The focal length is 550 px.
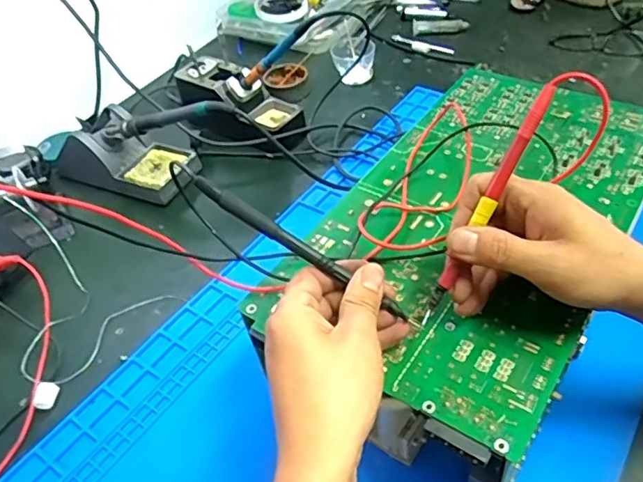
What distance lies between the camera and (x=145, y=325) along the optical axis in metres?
0.560

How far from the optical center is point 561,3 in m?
0.916

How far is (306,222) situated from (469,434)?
1.205 feet

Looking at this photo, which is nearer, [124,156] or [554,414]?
[554,414]

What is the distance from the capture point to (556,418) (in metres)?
0.421

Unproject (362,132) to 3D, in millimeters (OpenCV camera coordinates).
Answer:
(56, -146, 743)

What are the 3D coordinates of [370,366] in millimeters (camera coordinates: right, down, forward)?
(26, 65, 286)

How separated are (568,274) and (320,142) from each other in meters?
0.456

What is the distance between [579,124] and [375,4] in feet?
1.970

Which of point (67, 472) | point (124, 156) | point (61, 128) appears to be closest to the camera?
point (67, 472)

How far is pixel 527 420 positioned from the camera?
0.312m

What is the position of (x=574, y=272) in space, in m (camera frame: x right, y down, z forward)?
(0.145, 0.018, 0.309)

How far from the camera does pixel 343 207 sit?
18.24 inches

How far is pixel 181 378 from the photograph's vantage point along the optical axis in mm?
504

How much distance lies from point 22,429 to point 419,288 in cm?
36.5

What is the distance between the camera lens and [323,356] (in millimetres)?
287

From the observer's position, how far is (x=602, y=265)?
310mm

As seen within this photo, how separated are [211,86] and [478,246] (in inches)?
20.50

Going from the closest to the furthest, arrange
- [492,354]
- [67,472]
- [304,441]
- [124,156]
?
[304,441] → [492,354] → [67,472] → [124,156]

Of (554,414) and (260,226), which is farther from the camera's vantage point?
(554,414)

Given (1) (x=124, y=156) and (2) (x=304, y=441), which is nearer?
(2) (x=304, y=441)

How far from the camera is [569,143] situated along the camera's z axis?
1.584ft

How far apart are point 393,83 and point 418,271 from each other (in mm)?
500
